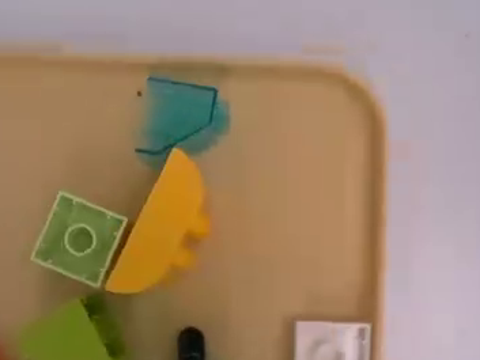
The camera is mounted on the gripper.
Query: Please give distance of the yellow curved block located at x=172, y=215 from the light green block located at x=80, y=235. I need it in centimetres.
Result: Estimated: 4.2 centimeters.
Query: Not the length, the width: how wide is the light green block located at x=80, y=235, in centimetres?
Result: Best guess: 3.2 centimeters.
